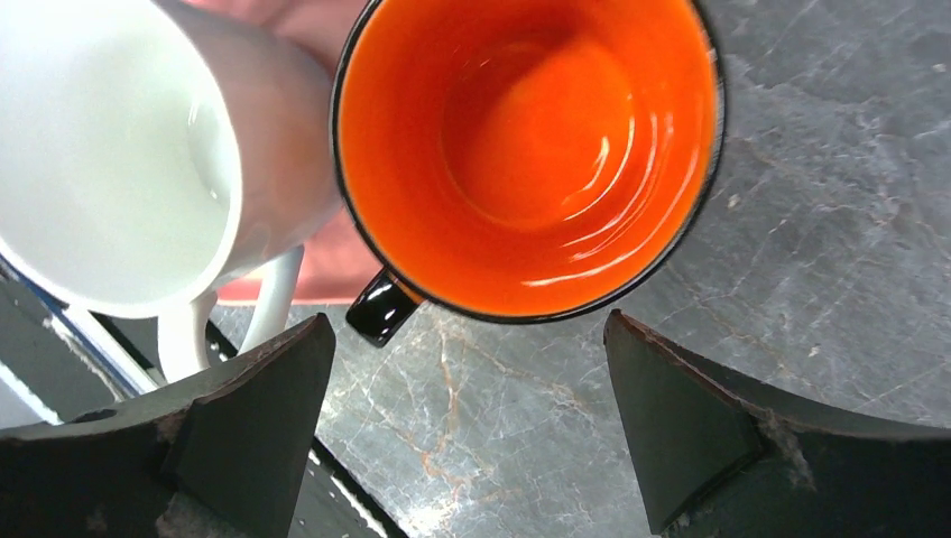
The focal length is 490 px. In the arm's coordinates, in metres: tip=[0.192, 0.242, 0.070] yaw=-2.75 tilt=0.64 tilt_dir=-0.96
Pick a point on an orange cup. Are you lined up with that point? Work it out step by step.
Orange cup: pixel (526, 112)
Going straight down, the gripper lands at: (492, 271)
Gap right in the image ≈ 0.014 m
Gap up in the image ≈ 0.065 m
Image right, in the arm's axes = (cos(yaw), sin(yaw)) = (cos(-2.75), sin(-2.75)) = (-0.924, -0.382)
Image up, in the arm's axes = (-sin(yaw), cos(yaw)) = (0.382, -0.924)
Move = gap right × image right + gap up × image up = 0.014 × (-0.924, -0.382) + 0.065 × (0.382, -0.924) = (0.012, -0.065) m
Goal = tip + move = (0.192, 0.242) + (0.012, -0.065) = (0.204, 0.177) m
Distance to move = √(0.012² + (-0.065)²) = 0.066 m
Lined up (within 0.02 m)? 0.066 ≥ 0.02, so no
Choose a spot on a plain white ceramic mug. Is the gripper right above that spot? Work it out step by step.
Plain white ceramic mug: pixel (169, 187)
Going straight down, the gripper lands at: (492, 271)
Gap right in the image ≈ -0.127 m
Gap up in the image ≈ 0.036 m
Image right, in the arm's axes = (cos(yaw), sin(yaw)) = (cos(-2.75), sin(-2.75)) = (-0.924, -0.382)
Image up, in the arm's axes = (-sin(yaw), cos(yaw)) = (0.382, -0.924)
Move = gap right × image right + gap up × image up = -0.127 × (-0.924, -0.382) + 0.036 × (0.382, -0.924) = (0.131, 0.015) m
Goal = tip + move = (0.192, 0.242) + (0.131, 0.015) = (0.323, 0.257) m
Distance to move = √(0.131² + 0.015²) = 0.132 m
Lined up (within 0.02 m)? 0.132 ≥ 0.02, so no
